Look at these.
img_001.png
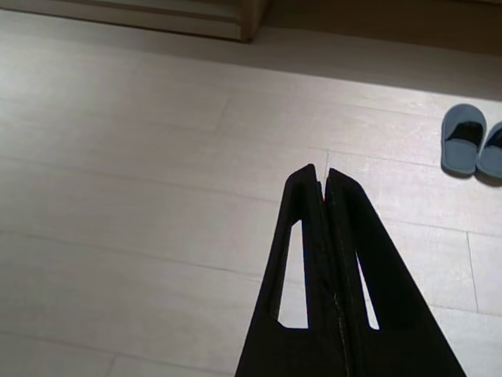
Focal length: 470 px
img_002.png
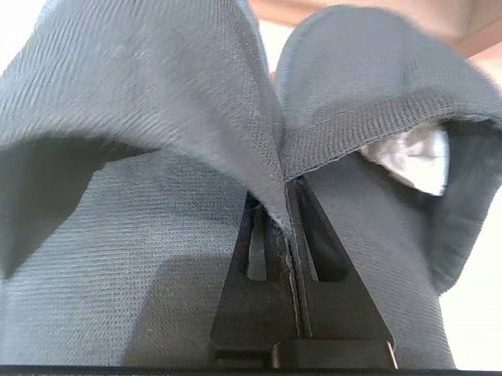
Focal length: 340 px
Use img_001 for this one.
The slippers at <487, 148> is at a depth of 110cm.
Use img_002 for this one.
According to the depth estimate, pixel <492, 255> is 47cm from the camera.
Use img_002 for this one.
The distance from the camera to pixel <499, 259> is 47cm.
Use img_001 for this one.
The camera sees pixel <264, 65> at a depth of 138cm.
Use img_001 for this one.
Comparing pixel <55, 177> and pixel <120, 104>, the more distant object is pixel <120, 104>.
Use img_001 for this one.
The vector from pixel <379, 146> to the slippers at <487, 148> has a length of 26cm.
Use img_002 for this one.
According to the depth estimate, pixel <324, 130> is 14cm from the camera.
